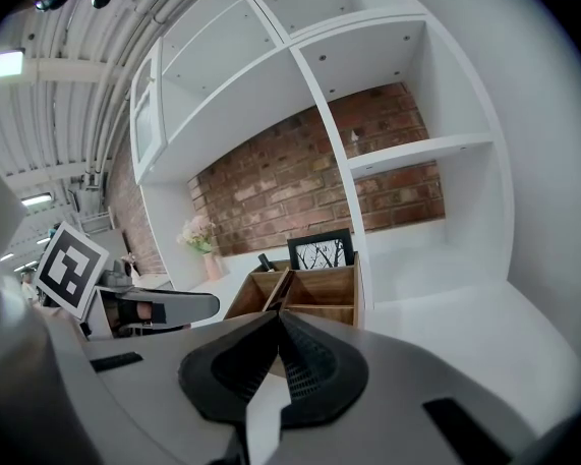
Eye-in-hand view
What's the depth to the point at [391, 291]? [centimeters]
About 27 cm from the camera.
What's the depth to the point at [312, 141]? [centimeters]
About 50 cm from the camera.
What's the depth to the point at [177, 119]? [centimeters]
About 37 cm from the camera.
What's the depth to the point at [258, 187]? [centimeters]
About 62 cm from the camera.
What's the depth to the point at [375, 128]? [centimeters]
About 42 cm from the camera.
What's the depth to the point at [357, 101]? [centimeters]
About 41 cm from the camera.
